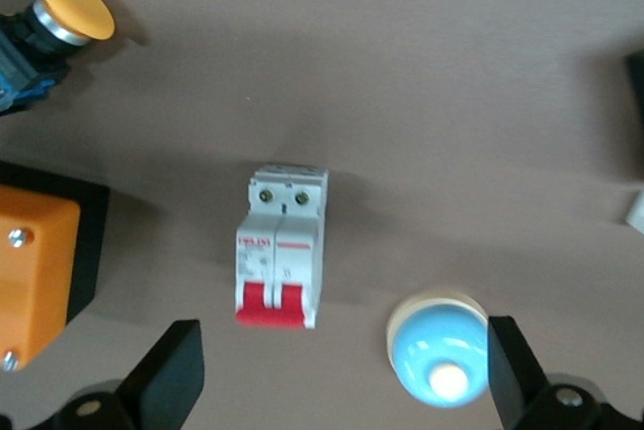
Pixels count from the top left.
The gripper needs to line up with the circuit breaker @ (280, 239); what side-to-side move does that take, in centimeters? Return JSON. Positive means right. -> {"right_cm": -3.3}
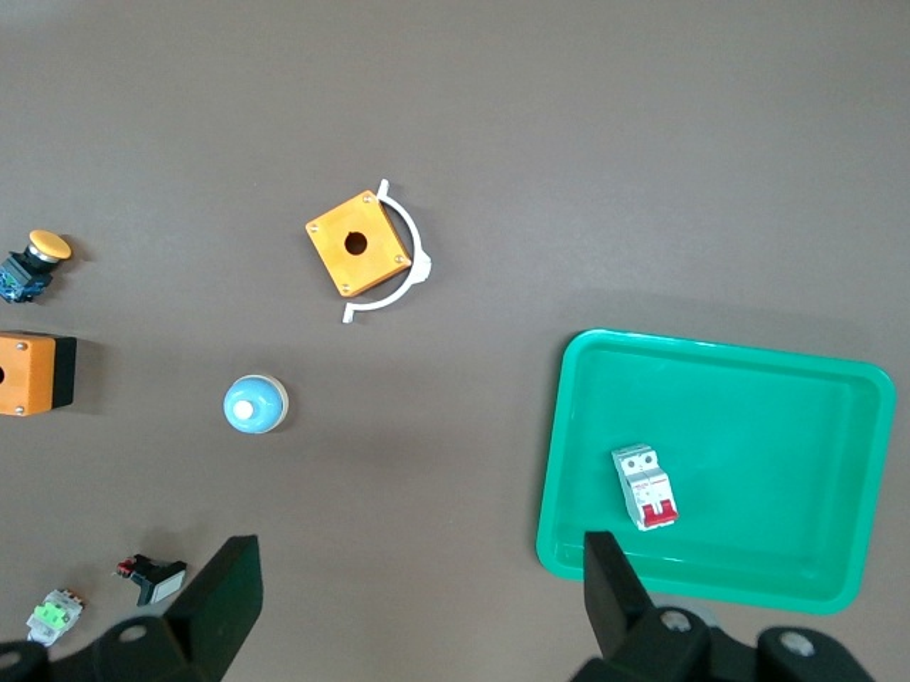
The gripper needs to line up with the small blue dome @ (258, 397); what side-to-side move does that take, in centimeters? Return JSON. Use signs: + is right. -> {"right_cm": -18.9}
